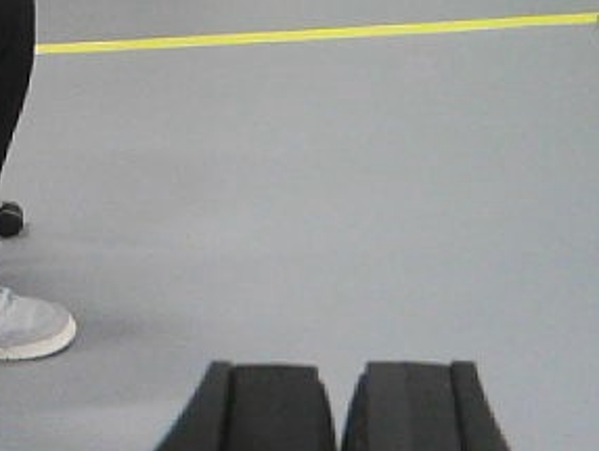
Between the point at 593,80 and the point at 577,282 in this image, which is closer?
the point at 577,282

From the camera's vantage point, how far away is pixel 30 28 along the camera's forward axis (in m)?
1.391

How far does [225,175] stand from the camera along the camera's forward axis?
1.923m

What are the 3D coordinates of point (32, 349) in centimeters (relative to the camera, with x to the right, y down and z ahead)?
(-38.4, 17.7, 152.4)

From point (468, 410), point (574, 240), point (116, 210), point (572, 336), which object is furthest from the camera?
point (116, 210)

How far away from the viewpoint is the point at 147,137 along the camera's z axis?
206.2cm

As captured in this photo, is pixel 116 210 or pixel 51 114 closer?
pixel 116 210

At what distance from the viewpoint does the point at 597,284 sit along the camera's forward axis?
1572 mm

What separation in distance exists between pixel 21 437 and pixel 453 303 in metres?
0.639

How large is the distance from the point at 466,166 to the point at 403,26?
646mm

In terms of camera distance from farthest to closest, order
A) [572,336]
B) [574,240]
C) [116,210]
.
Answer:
[116,210] > [574,240] > [572,336]

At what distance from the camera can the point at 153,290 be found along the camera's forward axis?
1652 mm

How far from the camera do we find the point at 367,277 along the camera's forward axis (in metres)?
1.633

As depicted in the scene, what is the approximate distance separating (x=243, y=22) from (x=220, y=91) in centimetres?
36.3

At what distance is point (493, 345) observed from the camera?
1.482m

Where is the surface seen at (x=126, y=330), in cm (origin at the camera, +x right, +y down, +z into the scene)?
(-25.9, 15.6, 157.7)

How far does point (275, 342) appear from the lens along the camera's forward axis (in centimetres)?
152.6

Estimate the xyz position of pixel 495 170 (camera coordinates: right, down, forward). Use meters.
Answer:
(0.353, -0.098, 1.856)

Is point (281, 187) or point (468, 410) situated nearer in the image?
point (468, 410)

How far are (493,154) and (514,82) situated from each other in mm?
293

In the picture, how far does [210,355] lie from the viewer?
4.934ft

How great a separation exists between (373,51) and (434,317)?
3.057 feet

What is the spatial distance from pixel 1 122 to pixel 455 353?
0.698m
